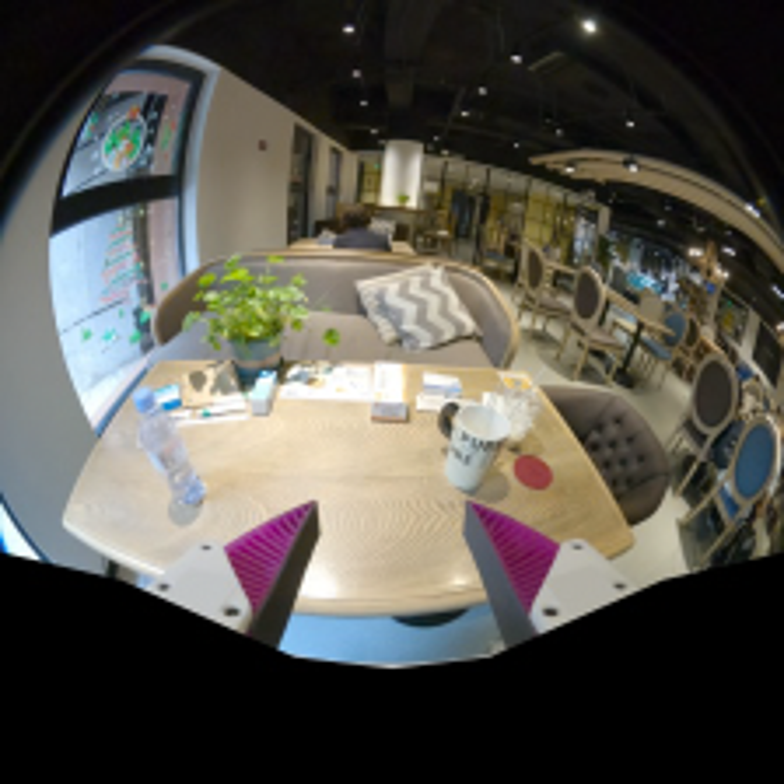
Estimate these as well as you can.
Grasp planning: width of the zigzag-patterned cushion, in inches?
18
Quick one: depth of the potted green plant, in inches?
23
Which is closer: the grey armchair, the round wooden table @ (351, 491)?
round wooden table
Which one is closer up, the grey sofa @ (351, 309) or the white cup?
white cup
